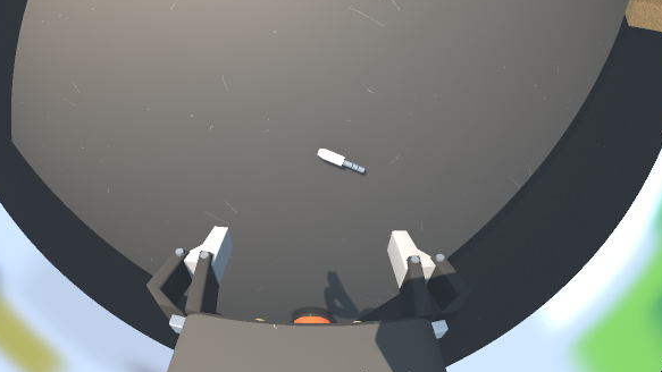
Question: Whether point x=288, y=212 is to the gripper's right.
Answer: no

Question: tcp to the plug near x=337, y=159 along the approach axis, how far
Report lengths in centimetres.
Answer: 15.7 cm

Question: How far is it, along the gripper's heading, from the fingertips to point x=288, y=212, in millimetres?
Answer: 170 mm

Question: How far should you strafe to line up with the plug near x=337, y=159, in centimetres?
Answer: 3.0 cm right

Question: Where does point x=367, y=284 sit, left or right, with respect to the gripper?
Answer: right

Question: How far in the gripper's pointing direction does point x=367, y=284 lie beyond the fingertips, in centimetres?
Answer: 16.6 cm

